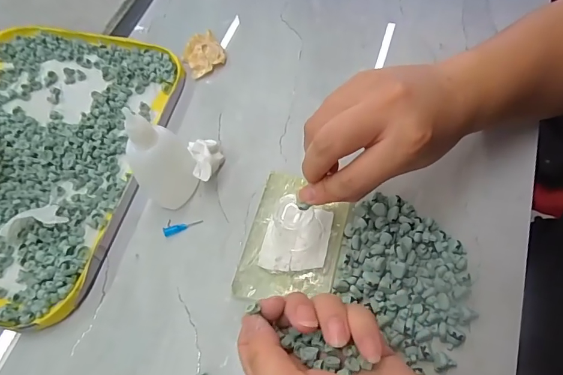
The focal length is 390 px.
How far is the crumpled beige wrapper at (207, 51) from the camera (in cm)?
37.6
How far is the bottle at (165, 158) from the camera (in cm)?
28.5
